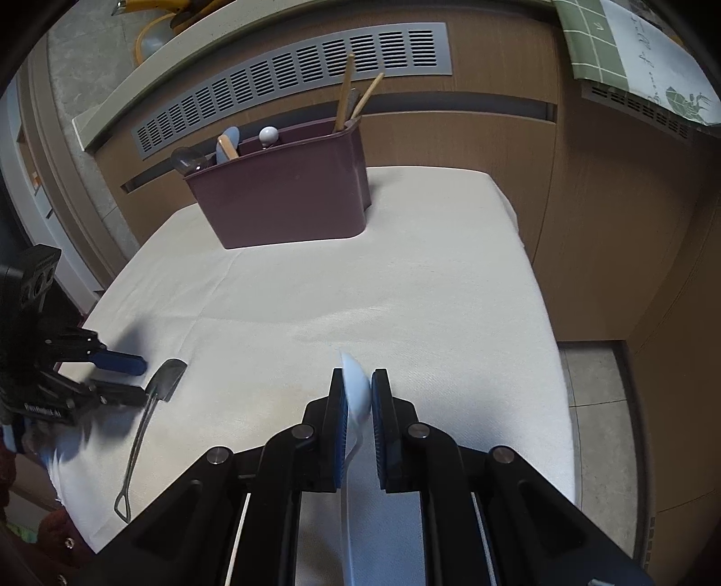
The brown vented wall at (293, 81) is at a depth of 11.1in.
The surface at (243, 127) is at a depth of 13.7in.
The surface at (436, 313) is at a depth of 7.3in.
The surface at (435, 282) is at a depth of 8.1in.
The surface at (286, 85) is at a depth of 11.4in.
